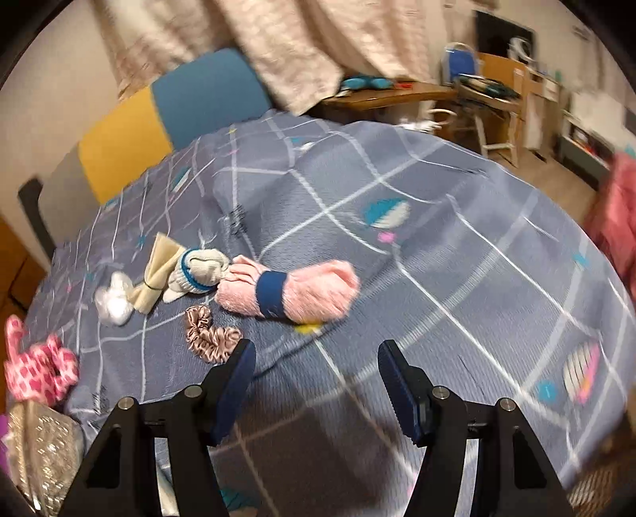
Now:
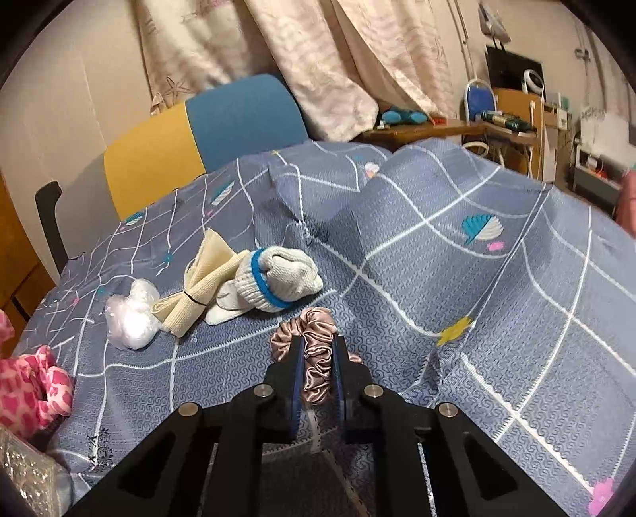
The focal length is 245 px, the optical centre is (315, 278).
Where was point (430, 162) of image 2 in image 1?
[348, 149]
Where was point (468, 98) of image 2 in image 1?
[447, 60]
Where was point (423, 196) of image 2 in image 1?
[332, 185]
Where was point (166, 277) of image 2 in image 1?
[140, 260]
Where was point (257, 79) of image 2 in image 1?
[219, 55]
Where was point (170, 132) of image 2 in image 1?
[137, 117]
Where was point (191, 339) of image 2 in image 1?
[154, 314]
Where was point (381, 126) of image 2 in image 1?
[342, 93]
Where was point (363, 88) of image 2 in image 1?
[326, 55]
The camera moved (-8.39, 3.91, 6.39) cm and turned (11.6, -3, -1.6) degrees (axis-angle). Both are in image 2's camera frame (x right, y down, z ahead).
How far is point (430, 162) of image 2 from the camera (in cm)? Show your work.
Match in image 1: (348, 149)
Lens distortion: too large to triangulate
Estimated depth ~ 27.5 cm
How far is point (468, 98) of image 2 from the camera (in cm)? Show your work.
Match in image 1: (447, 60)
Lens distortion: too large to triangulate
Estimated depth ~ 101.6 cm
